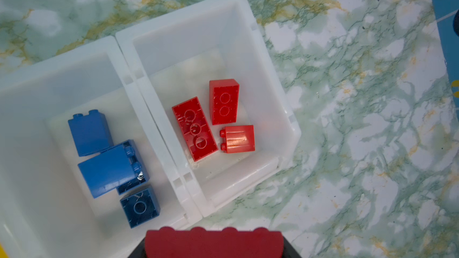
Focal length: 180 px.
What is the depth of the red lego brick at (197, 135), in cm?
19.9
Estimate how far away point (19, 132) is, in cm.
15.8
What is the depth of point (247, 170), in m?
0.209
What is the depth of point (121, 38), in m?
0.143
